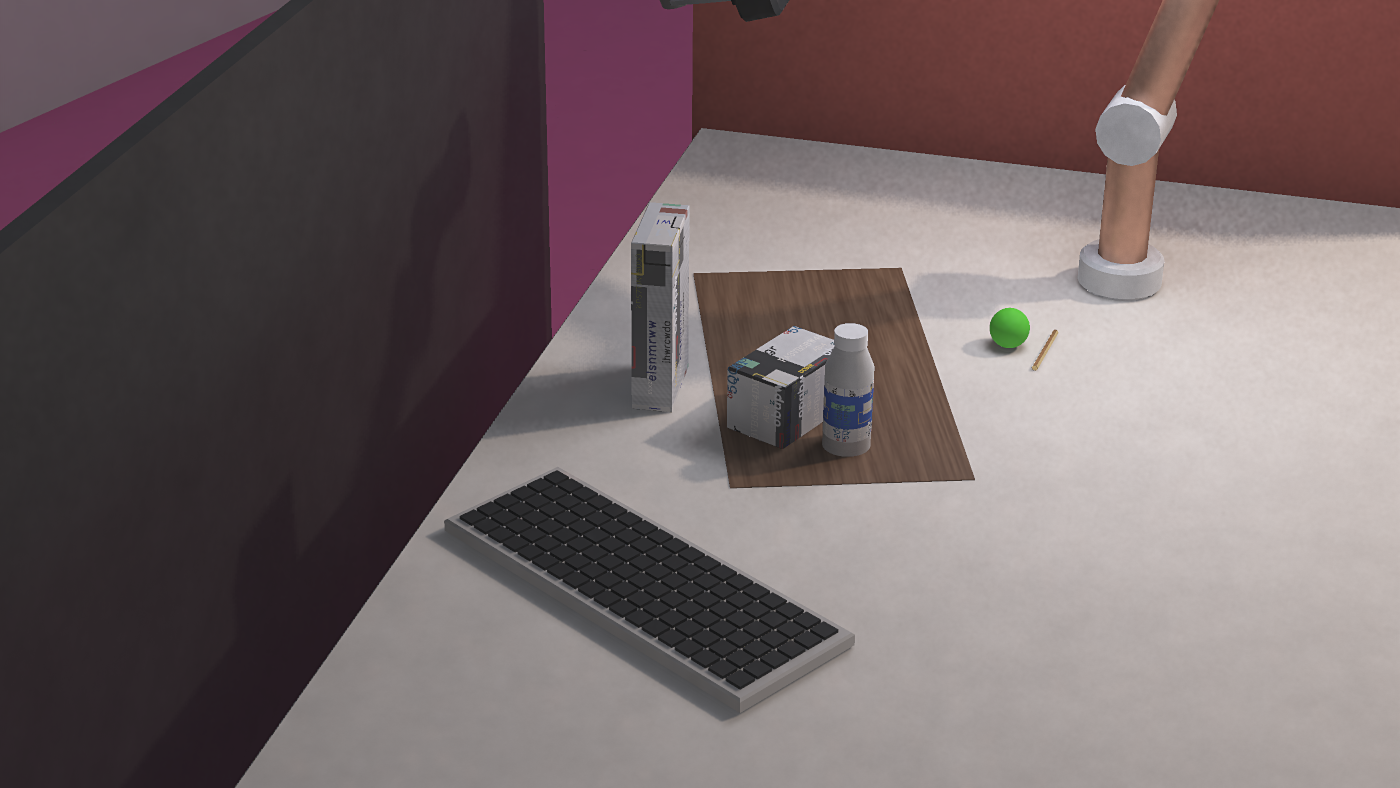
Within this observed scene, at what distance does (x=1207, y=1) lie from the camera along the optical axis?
7.405 ft

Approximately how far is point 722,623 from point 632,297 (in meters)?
0.397

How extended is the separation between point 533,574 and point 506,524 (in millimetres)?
75

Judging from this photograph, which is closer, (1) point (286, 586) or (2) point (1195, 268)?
(1) point (286, 586)

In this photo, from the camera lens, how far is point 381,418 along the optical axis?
97.22 inches

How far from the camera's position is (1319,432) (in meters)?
2.182

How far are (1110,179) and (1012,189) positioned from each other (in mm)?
285

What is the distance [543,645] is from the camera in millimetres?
1874

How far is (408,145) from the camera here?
7.994 feet

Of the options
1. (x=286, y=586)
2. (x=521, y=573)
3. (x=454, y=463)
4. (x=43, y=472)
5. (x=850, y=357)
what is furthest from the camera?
(x=454, y=463)

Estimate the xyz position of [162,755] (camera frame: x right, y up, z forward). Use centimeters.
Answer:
(-47.2, -31.8, 206.1)

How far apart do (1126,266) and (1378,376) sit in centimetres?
28.0

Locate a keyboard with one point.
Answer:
[651,588]

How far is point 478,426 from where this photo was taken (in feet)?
9.138

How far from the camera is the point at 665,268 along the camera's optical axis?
2.131 m

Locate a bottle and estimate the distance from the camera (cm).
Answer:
[848,393], 210.2 cm

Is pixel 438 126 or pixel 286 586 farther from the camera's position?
pixel 438 126

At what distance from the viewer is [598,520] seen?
2006mm

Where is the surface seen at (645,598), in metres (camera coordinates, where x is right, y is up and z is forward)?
(-0.044, -0.166, 1.903)
